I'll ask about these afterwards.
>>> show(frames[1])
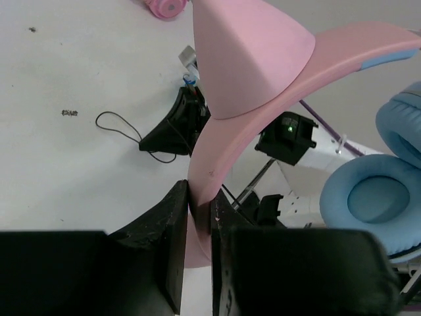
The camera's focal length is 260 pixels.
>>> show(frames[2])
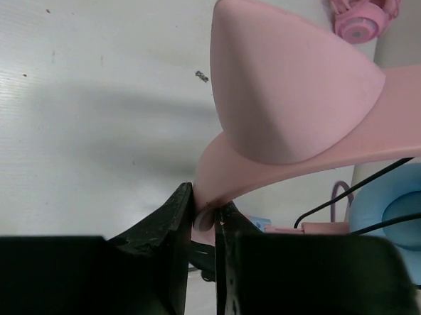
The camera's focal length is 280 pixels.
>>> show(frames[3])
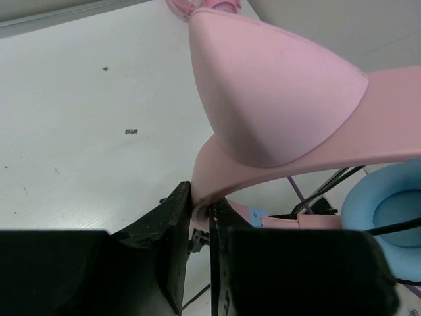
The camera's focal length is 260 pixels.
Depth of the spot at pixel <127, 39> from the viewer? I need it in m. Around 0.653 m.
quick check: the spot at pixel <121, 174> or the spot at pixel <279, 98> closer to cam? Going with the spot at pixel <279, 98>.
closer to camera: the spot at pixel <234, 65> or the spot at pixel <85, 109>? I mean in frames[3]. The spot at pixel <234, 65> is nearer.
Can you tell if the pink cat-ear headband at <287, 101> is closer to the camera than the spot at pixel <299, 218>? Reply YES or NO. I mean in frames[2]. YES.
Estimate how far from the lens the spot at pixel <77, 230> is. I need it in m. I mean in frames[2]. The spot at pixel <77, 230> sits about 0.447 m away.
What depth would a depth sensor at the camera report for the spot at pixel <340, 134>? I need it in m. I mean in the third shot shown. 0.081 m from the camera.
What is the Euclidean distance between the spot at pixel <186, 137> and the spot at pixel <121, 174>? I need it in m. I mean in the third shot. Straight line: 0.177 m.
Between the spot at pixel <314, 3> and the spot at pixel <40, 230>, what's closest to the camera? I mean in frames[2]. The spot at pixel <40, 230>.
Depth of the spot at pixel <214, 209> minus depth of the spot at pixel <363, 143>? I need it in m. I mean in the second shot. 0.039 m, approximately.
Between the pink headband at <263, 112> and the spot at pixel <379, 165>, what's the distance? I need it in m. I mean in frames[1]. My estimate is 0.153 m.
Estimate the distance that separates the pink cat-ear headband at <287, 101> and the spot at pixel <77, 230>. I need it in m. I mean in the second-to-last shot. My estimate is 0.453 m.
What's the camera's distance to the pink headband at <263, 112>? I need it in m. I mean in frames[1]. About 0.102 m from the camera.
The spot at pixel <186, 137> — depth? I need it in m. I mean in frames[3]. About 0.640 m from the camera.
